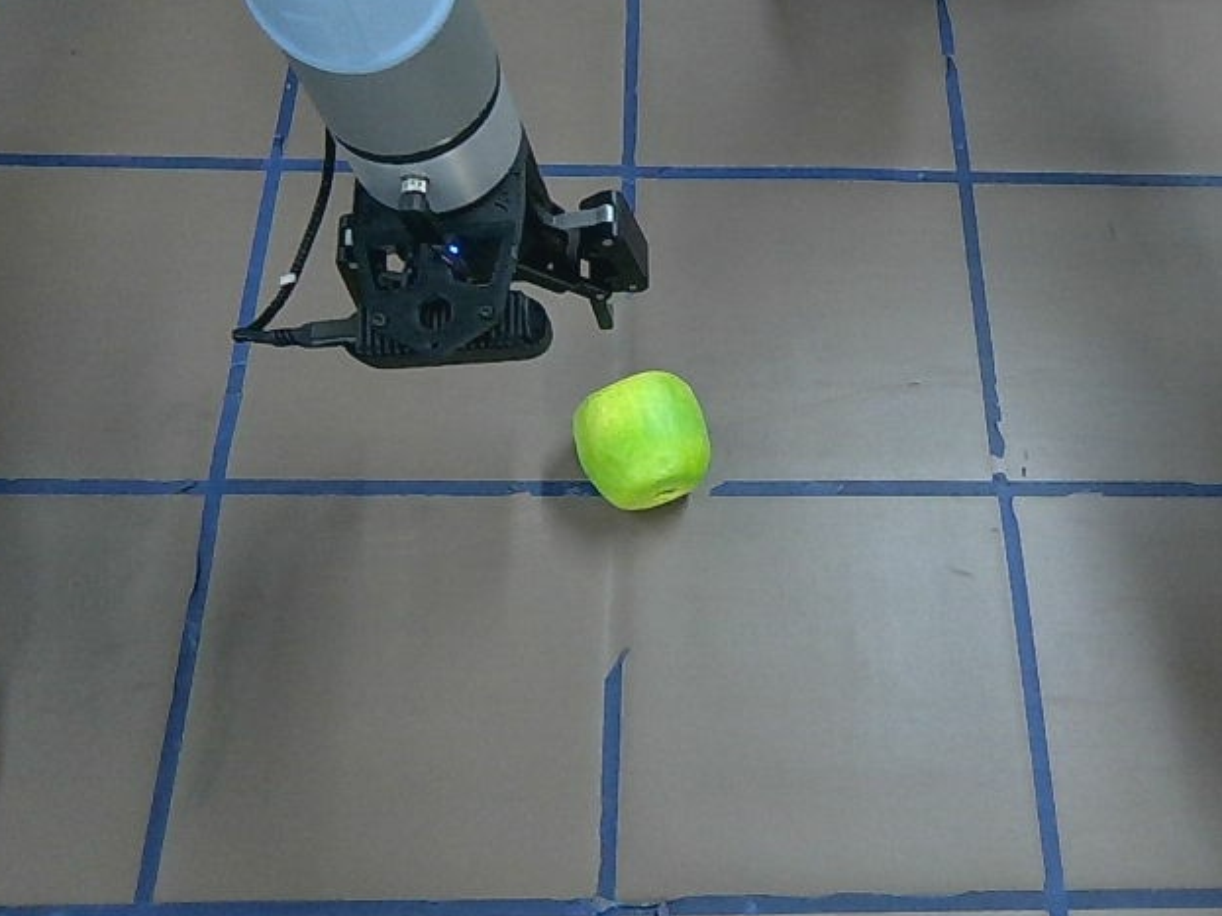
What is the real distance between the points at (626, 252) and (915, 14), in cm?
46.9
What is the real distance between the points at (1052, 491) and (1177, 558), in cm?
8.5
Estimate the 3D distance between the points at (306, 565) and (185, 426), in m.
0.12
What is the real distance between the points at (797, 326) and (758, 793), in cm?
29.7
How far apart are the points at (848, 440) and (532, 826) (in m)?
0.30
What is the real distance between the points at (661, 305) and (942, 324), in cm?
19.0
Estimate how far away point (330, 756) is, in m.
0.77
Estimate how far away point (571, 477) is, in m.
0.85
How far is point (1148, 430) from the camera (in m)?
0.89
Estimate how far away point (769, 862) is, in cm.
74.8
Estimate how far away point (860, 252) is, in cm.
94.7
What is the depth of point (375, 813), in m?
0.75
